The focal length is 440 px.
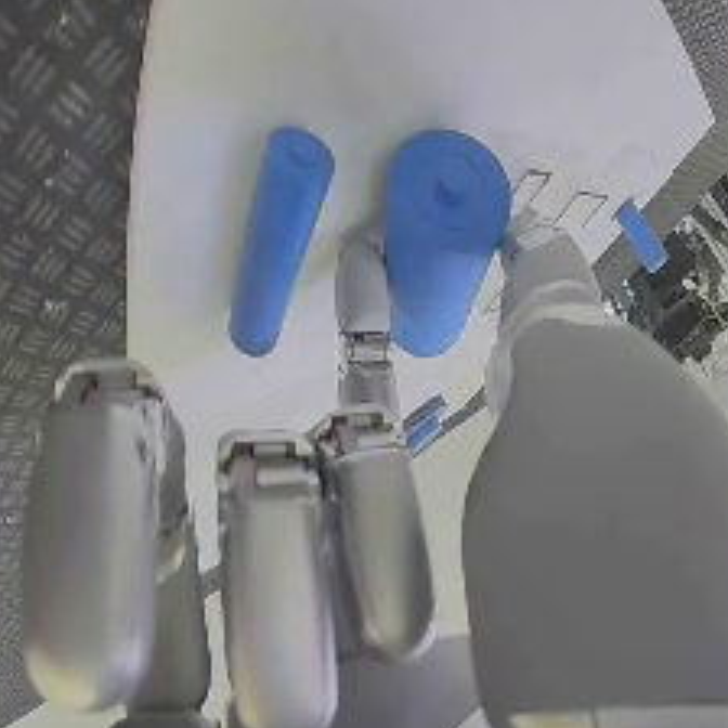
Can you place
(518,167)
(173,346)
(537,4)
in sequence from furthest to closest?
(518,167) → (173,346) → (537,4)

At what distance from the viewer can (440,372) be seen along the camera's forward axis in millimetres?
310

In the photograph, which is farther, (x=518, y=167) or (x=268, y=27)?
(x=518, y=167)

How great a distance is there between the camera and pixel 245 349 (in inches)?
4.49

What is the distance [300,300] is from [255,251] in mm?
48

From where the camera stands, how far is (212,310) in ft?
0.397

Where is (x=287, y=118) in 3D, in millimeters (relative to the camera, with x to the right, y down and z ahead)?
(-17, -42, 89)

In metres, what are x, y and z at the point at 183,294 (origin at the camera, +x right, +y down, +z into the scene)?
(-0.047, -0.014, 0.110)

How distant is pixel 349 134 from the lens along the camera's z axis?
0.332 ft

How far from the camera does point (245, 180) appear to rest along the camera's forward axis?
0.313 ft

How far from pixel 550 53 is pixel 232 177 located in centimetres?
9.7

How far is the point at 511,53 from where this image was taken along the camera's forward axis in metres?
0.106

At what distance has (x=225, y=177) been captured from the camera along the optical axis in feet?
0.301

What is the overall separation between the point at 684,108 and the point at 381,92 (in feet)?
0.733

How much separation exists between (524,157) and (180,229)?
0.119m

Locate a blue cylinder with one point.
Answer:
[440, 242]

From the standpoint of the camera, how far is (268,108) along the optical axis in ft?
0.277

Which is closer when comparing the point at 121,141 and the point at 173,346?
the point at 121,141
